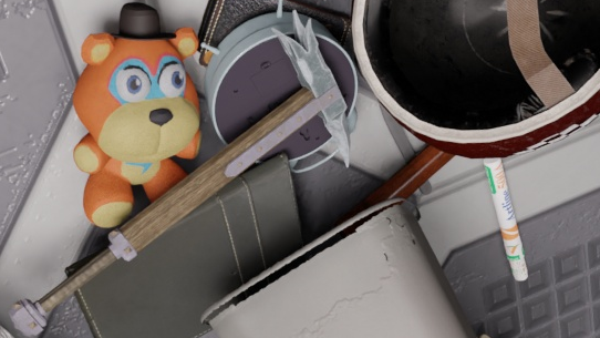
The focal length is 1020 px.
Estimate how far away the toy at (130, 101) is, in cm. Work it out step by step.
Opposite edges: (125, 3), (125, 221)
True size across the line of sight ≈ 17.4 cm
Size in the image = 221 - 3 = 218 px
Depth = focal length · true size / size in the image = 1020 · 17.4 / 218 = 81.4 cm
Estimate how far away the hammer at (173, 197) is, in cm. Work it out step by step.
Opposite edges: (9, 313), (351, 107)
True size across the line of sight ≈ 31.4 cm
Size in the image = √((351 - 9)² + (313 - 107)²) = 399 px
Depth = focal length · true size / size in the image = 1020 · 31.4 / 399 = 80.3 cm
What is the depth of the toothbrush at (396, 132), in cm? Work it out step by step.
Opposite edges: (361, 79), (424, 148)
True size across the line of sight ≈ 8.5 cm
Size in the image = √((424 - 361)² + (148 - 79)²) = 93 px
Depth = focal length · true size / size in the image = 1020 · 8.5 / 93 = 93.2 cm
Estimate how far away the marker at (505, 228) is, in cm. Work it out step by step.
Opposite edges: (492, 158), (522, 281)
True size across the line of sight ≈ 12.6 cm
Size in the image = √((522 - 492)² + (281 - 158)²) = 127 px
Depth = focal length · true size / size in the image = 1020 · 12.6 / 127 = 101.2 cm
